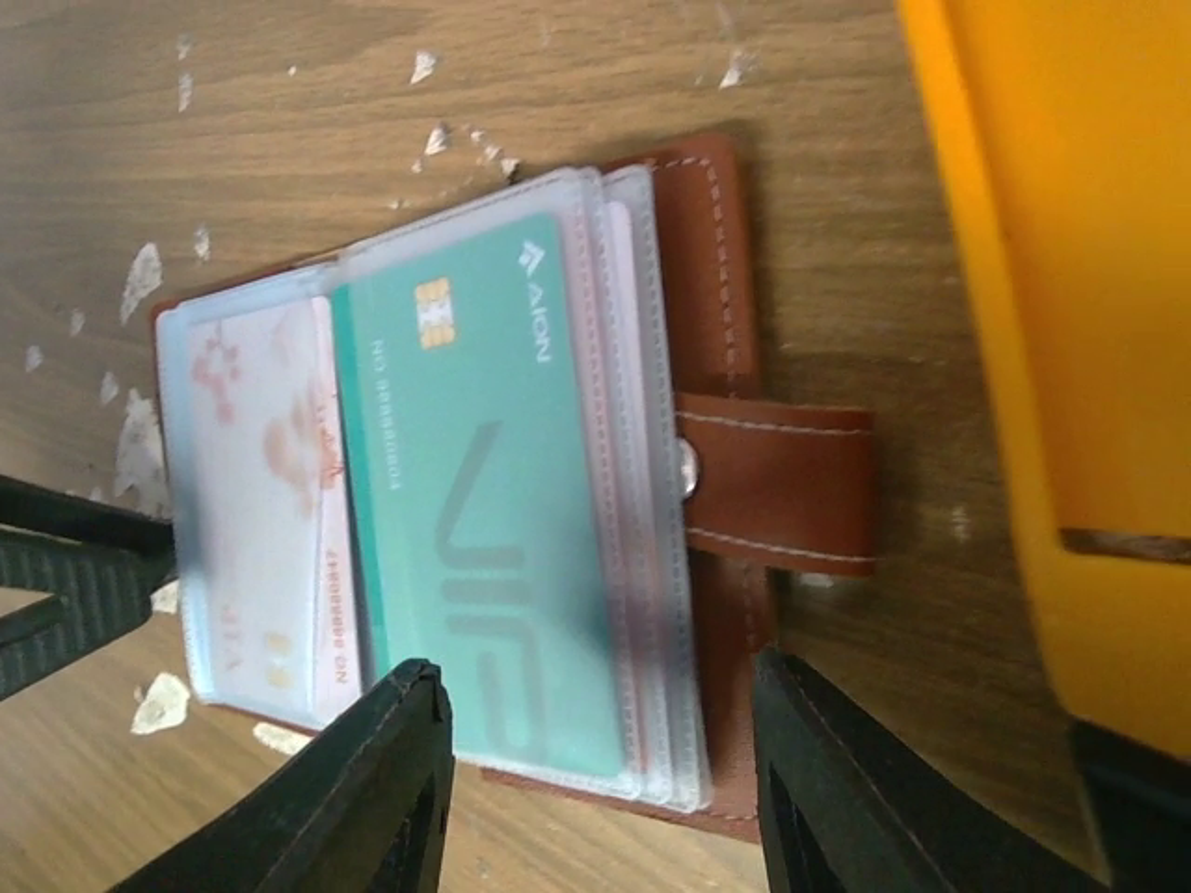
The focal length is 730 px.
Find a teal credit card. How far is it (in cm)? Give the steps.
Position in the image: (460, 399)
Edges: (440, 250), (508, 763)
Apparent span = √((508 - 440)² + (763 - 250)²) = 517 px
Actual span ≈ 8.5 cm
Distance from the camera = focal length · actual span / apparent span = 730 · 8.5 / 517 = 12.0 cm
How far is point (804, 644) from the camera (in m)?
0.11
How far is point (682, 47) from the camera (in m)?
0.11
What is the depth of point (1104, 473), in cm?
5.7
